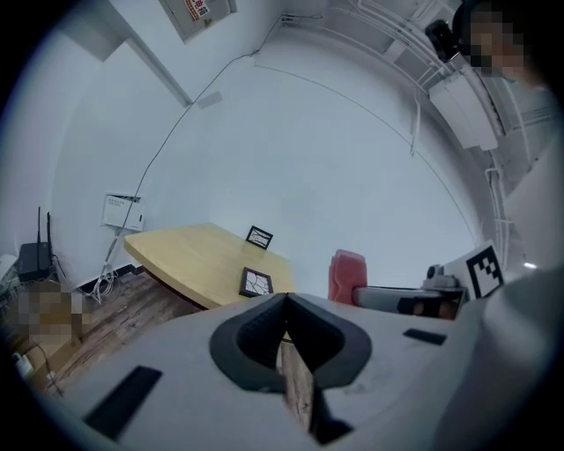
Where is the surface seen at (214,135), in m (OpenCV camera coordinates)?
(-0.483, -0.643, 0.781)

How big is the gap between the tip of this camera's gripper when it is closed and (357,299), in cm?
9.3

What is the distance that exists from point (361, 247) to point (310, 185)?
584mm

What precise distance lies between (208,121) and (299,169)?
782 millimetres

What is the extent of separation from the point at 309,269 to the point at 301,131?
37.91 inches

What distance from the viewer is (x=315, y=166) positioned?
0.829 metres

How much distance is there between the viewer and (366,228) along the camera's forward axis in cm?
87.2

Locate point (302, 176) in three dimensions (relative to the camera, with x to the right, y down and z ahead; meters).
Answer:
(0.131, -0.318, 0.832)

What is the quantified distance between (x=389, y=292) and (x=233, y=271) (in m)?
0.447

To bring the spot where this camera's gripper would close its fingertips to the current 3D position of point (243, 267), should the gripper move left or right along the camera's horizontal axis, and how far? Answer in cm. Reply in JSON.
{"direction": "left", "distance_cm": 15.5}

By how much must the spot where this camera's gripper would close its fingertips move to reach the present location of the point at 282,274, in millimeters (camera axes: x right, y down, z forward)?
(-8, 181, 502)

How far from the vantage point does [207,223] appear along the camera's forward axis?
2.560ft

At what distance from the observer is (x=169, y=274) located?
265mm

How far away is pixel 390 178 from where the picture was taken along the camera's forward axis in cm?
84.7

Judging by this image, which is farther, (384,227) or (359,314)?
(384,227)

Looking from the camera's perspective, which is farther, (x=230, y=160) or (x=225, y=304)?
(x=230, y=160)

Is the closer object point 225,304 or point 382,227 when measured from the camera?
point 225,304

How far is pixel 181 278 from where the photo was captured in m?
0.278

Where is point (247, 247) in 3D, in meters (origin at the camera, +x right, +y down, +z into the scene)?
(-0.198, 0.128, 0.728)

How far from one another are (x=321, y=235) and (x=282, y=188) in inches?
15.73

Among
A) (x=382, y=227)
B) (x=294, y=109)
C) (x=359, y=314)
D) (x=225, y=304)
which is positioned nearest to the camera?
(x=359, y=314)

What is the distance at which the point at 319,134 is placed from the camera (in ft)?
2.653

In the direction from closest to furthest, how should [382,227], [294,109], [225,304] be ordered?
[225,304], [294,109], [382,227]

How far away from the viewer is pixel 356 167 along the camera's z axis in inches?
32.86

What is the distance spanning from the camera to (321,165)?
0.828 metres

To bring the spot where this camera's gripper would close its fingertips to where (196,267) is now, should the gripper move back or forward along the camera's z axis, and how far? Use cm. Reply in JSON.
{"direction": "forward", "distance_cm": 24.7}

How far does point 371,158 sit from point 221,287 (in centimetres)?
118.4
